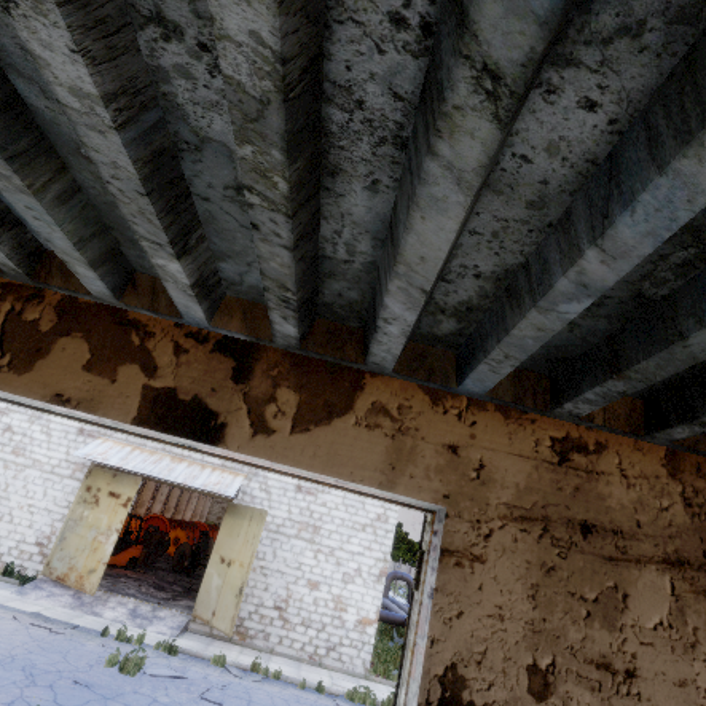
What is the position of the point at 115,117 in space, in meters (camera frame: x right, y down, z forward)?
(-0.68, -0.68, 1.41)

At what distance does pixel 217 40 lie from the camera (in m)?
1.06

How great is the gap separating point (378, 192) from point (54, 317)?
2.18m

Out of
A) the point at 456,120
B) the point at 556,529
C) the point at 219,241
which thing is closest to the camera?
the point at 456,120

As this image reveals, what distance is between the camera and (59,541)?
64.7 ft

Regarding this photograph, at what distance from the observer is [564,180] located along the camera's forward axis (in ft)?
4.68

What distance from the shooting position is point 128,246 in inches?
100

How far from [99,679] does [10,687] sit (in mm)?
1943

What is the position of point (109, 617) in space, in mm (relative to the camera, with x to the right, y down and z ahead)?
(-7822, 8363, 17576)

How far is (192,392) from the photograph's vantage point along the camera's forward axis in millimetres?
2825

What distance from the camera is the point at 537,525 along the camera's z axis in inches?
108

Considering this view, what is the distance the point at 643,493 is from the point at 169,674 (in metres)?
13.9

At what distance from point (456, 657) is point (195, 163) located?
8.00ft

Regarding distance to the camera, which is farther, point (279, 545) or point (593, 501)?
point (279, 545)

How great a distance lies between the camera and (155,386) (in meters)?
2.82

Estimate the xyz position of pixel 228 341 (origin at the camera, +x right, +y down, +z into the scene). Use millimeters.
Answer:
(-707, -79, 2933)

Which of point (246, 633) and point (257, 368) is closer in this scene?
point (257, 368)

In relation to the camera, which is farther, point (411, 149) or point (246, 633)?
point (246, 633)

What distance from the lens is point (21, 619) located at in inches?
582

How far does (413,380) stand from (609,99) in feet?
6.28

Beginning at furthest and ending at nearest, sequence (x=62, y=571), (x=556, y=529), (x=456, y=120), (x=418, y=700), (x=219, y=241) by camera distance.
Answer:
(x=62, y=571) > (x=556, y=529) > (x=418, y=700) > (x=219, y=241) > (x=456, y=120)

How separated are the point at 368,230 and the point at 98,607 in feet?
66.3

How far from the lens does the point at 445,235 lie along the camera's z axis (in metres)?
1.54
